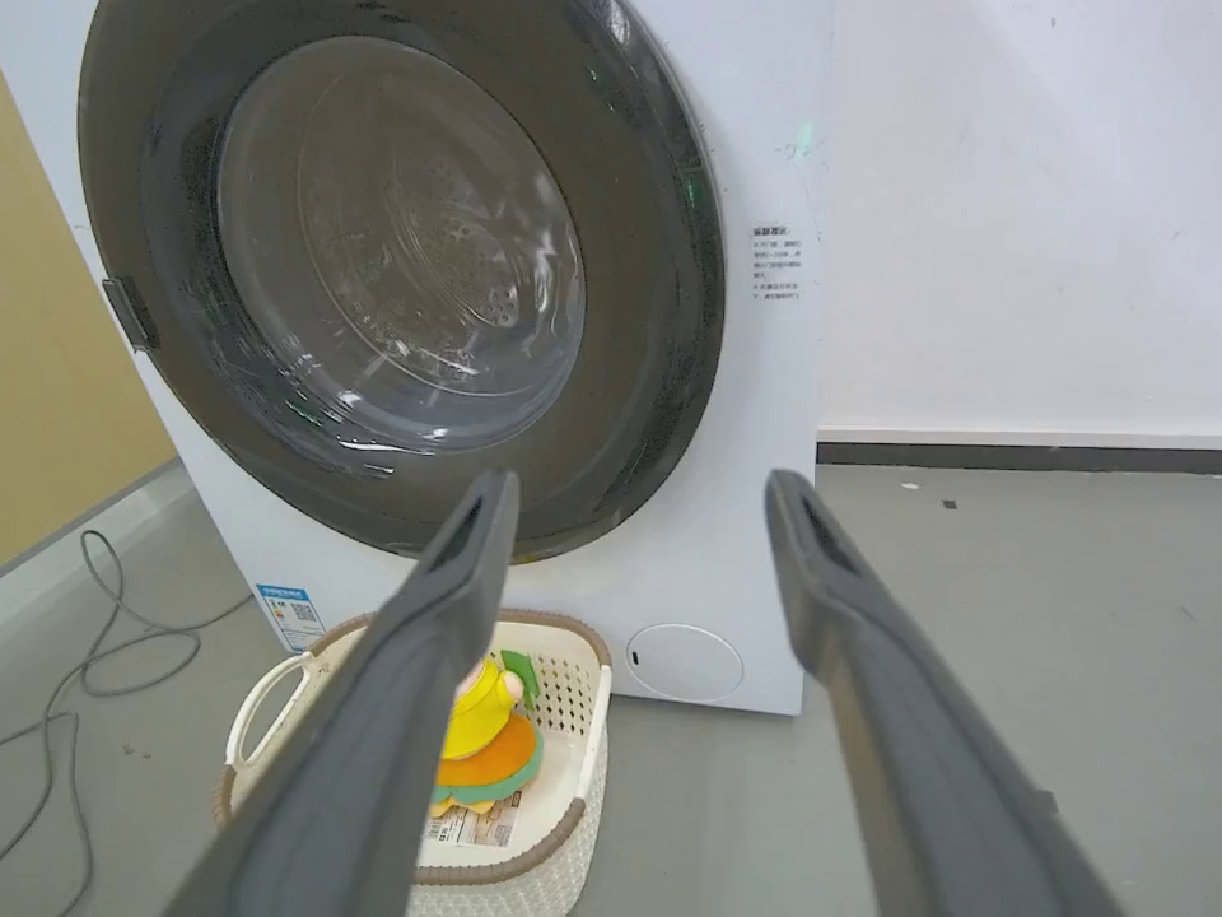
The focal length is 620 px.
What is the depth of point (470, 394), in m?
0.55
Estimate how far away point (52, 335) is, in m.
0.98
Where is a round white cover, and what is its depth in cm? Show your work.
Location: (685, 664)
Endpoints: (627, 653), (743, 673)
Apparent span = sqrt((743 - 627)^2 + (673 - 653)^2) = 118 px
True span: about 11.5 cm
Distance = focal length * true span / apparent span = 620 * 11.5 / 118 = 60.4 cm
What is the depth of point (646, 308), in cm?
40.0
